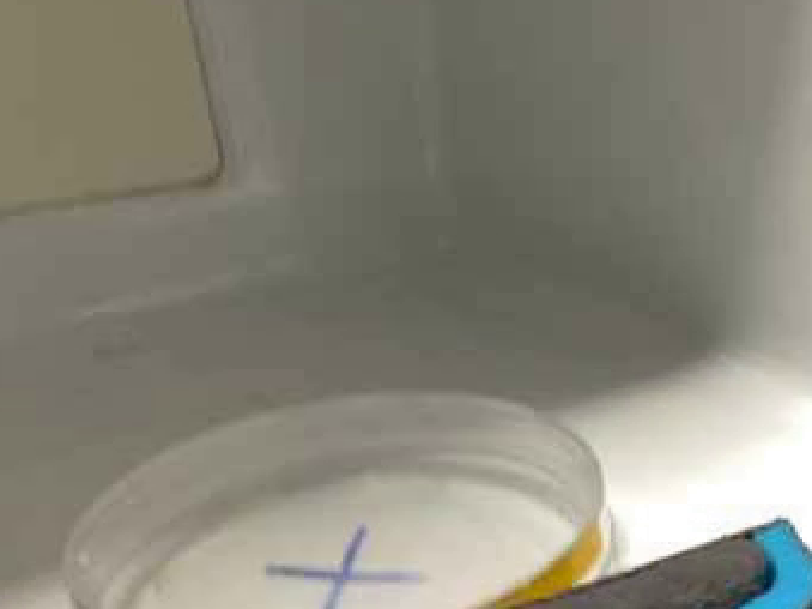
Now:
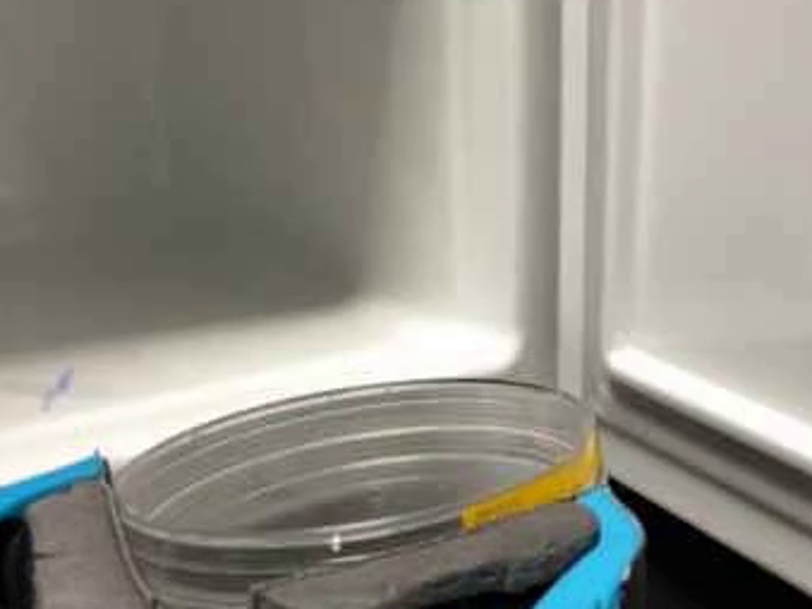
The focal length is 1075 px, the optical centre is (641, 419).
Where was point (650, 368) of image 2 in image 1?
out of view
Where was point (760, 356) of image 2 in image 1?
out of view
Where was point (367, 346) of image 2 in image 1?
[766, 456]
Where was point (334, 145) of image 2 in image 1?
[689, 137]
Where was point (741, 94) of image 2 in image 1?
out of view
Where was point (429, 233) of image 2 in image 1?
out of view
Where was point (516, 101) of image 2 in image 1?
out of view
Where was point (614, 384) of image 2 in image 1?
out of view
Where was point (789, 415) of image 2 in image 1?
out of view
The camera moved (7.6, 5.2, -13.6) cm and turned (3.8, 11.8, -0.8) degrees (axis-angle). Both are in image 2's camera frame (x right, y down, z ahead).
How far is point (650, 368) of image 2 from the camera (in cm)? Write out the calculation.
Match in image 1: out of view, so can't triangulate
Estimated depth ≈ 33.3 cm
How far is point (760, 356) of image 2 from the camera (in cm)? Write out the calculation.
Match in image 1: out of view, so can't triangulate
Estimated depth ≈ 29.4 cm
